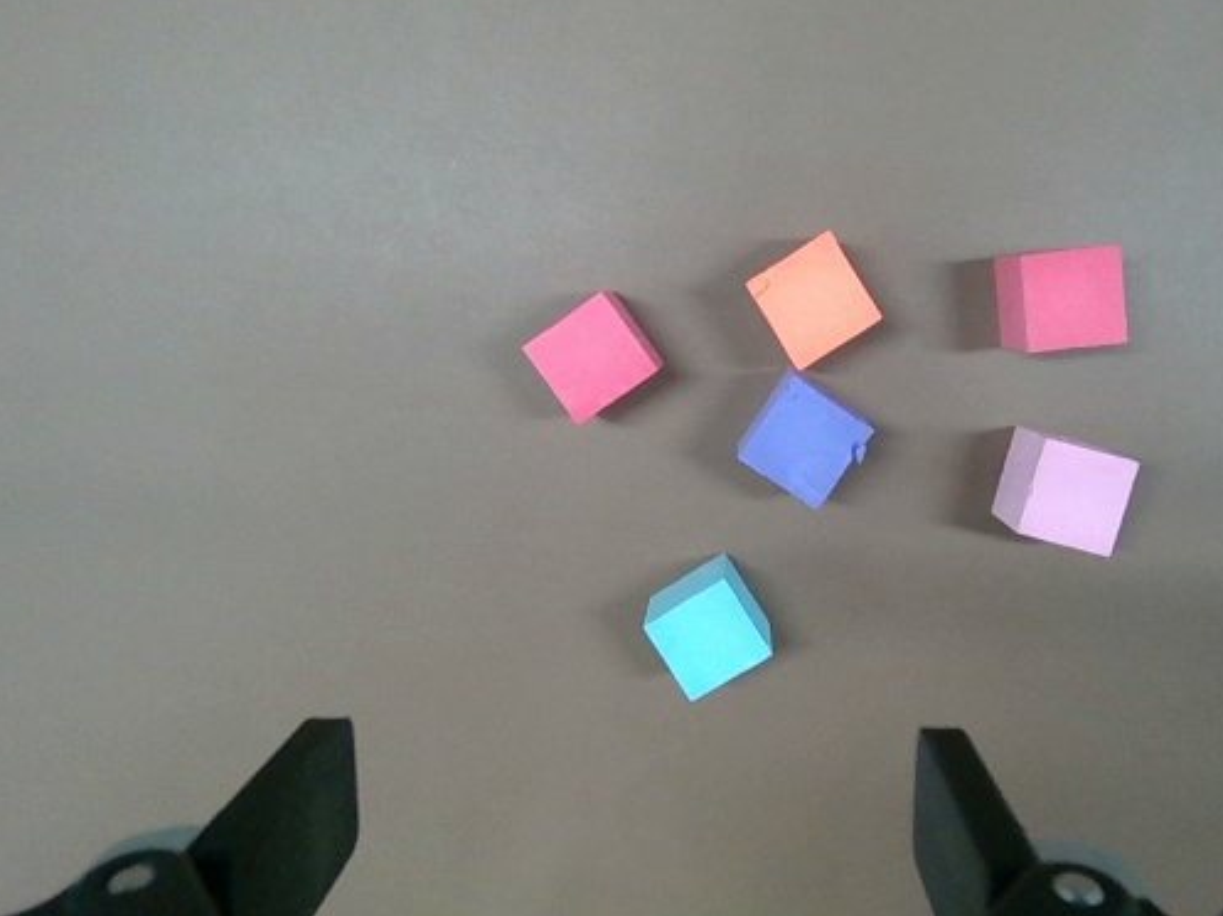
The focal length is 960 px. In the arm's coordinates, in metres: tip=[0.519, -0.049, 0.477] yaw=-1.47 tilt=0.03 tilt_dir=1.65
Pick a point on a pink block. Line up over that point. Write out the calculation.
Pink block: at (594, 355)
Going straight down, the gripper lands at: (704, 446)
Gap right in the picture ≈ -0.064 m
Gap up in the picture ≈ 0.064 m
Picture right, in the arm's axes = (cos(yaw), sin(yaw)) = (cos(-1.47), sin(-1.47)) = (0.101, -0.995)
Picture up, in the arm's axes = (-sin(yaw), cos(yaw)) = (0.995, 0.101)
Move = gap right × picture right + gap up × picture up = -0.064 × (0.101, -0.995) + 0.064 × (0.995, 0.101) = (0.057, 0.070) m
New position = tip + move = (0.519, -0.049) + (0.057, 0.070) = (0.576, 0.021) m
Distance to move = √(0.057² + 0.070²) = 0.090 m
Already lined up (within 0.02 m)? 0.090 ≥ 0.02, so no
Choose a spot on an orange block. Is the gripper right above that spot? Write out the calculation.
Orange block: at (813, 296)
Going straight down, the gripper lands at: (704, 446)
Gap right in the picture ≈ 0.069 m
Gap up in the picture ≈ 0.097 m
Picture right, in the arm's axes = (cos(yaw), sin(yaw)) = (cos(-1.47), sin(-1.47)) = (0.101, -0.995)
Picture up, in the arm's axes = (-sin(yaw), cos(yaw)) = (0.995, 0.101)
Move = gap right × picture right + gap up × picture up = 0.069 × (0.101, -0.995) + 0.097 × (0.995, 0.101) = (0.103, -0.059) m
New position = tip + move = (0.519, -0.049) + (0.103, -0.059) = (0.622, -0.108) m
Distance to move = √(0.103² + (-0.059)²) = 0.119 m
Lined up (within 0.02 m)? 0.119 ≥ 0.02, so no
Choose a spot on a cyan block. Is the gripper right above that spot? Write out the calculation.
Cyan block: at (707, 626)
Going straight down, the gripper lands at: (704, 446)
Gap right in the picture ≈ 0.001 m
Gap up in the picture ≈ -0.108 m
Picture right, in the arm's axes = (cos(yaw), sin(yaw)) = (cos(-1.47), sin(-1.47)) = (0.101, -0.995)
Picture up, in the arm's axes = (-sin(yaw), cos(yaw)) = (0.995, 0.101)
Move = gap right × picture right + gap up × picture up = 0.001 × (0.101, -0.995) + (-0.108) × (0.995, 0.101) = (-0.107, -0.012) m
New position = tip + move = (0.519, -0.049) + (-0.107, -0.012) = (0.412, -0.061) m
Distance to move = √((-0.107)² + (-0.012)²) = 0.108 m
Lined up (within 0.02 m)? 0.108 ≥ 0.02, so no
